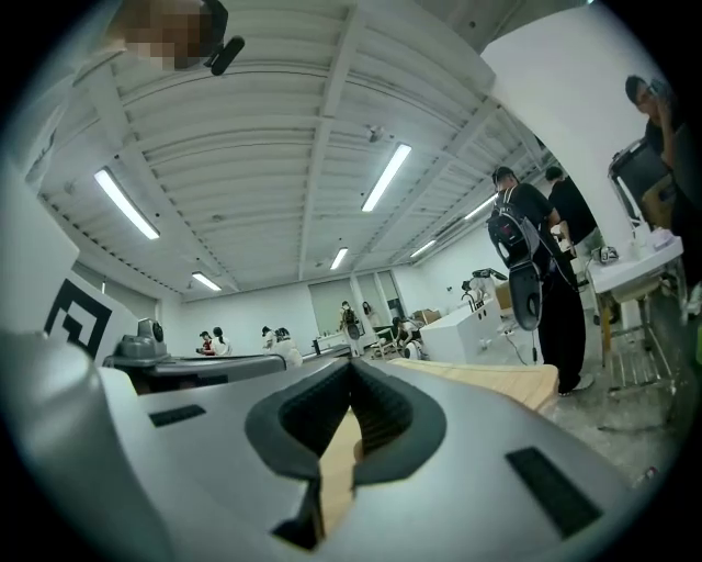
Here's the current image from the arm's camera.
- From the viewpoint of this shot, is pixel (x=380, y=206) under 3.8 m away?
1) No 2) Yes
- 2
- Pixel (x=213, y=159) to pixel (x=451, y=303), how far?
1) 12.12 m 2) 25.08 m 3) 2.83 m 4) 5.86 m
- 4
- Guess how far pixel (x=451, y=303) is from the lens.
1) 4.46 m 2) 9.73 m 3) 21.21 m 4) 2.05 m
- 1
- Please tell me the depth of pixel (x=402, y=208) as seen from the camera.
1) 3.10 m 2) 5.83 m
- 1
